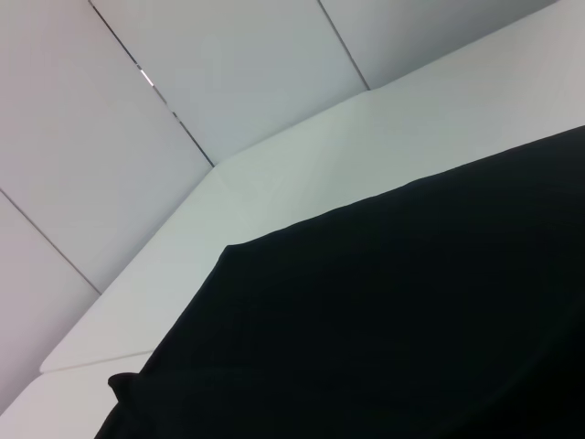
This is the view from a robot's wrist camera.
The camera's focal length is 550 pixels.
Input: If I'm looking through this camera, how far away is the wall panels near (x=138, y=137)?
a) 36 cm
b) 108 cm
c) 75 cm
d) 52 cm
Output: b
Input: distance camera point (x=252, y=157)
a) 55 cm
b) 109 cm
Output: b
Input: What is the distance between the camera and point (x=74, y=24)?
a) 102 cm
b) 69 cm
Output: a
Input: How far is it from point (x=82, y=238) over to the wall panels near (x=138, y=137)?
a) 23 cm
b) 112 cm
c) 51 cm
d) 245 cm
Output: a
